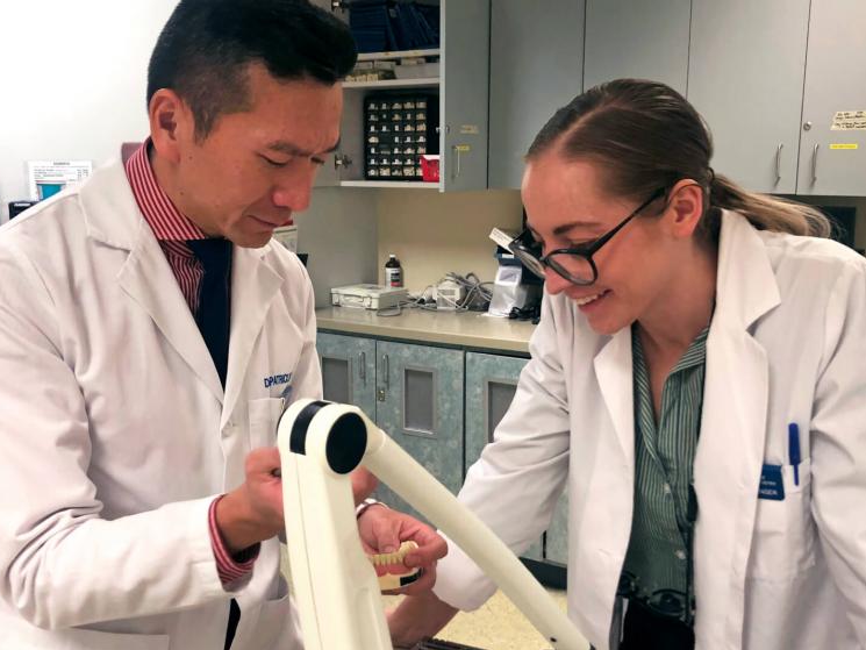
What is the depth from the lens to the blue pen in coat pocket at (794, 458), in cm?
124.4
